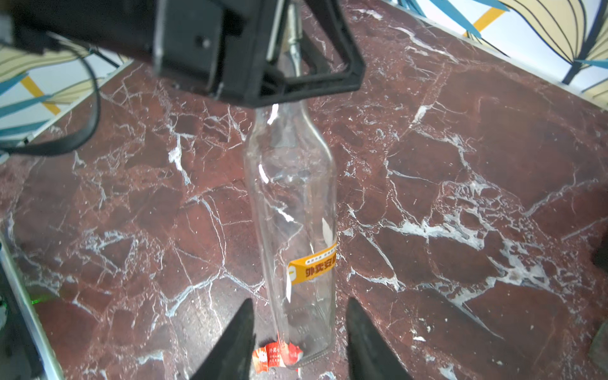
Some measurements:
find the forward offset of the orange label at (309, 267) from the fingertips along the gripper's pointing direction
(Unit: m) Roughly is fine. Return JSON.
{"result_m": 0.04}
